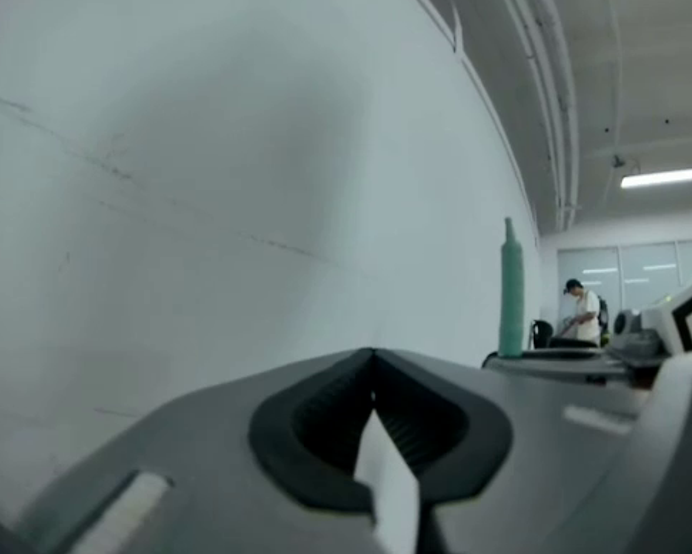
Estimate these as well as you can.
> distance from point [474, 113] to point [210, 350] (centimeters)? Leave out the unit.
104.3
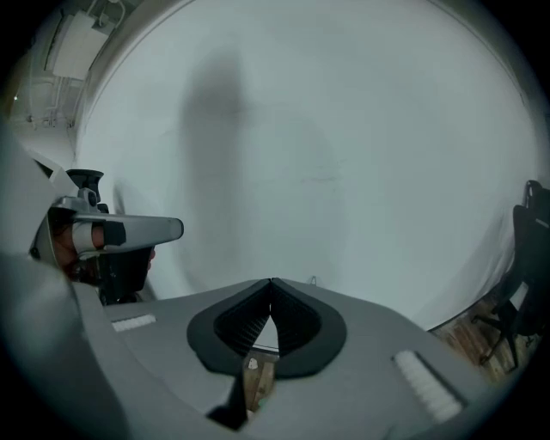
> distance from point [185, 173] to point [327, 283] (centimeters)? Leave out the unit.
55.3
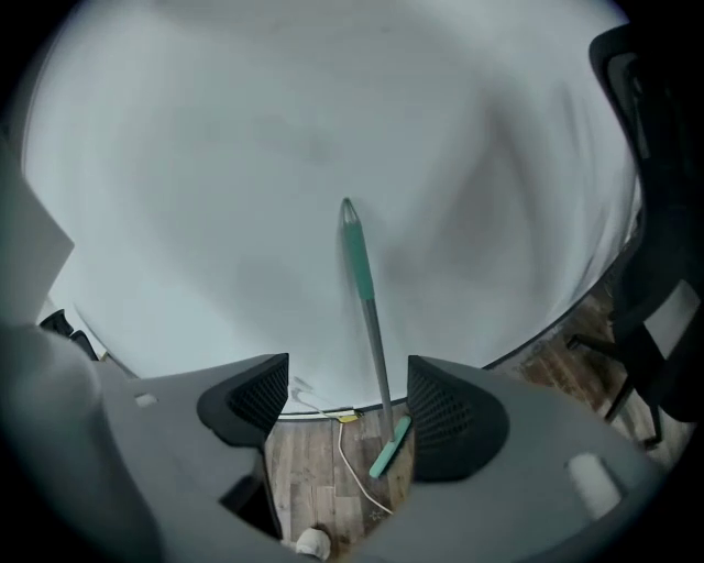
> distance from point [488, 212] to point [457, 322] (centimeters)? Leave out the unit.
20.5
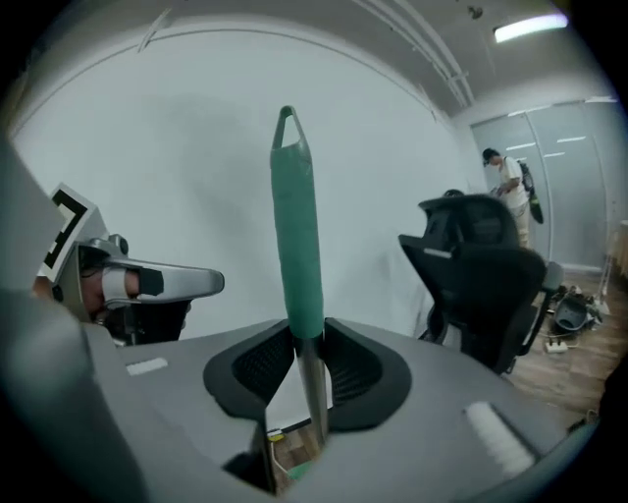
> distance from point [270, 237] to point [361, 158] (centimeters)? Leave out the unit.
53.0
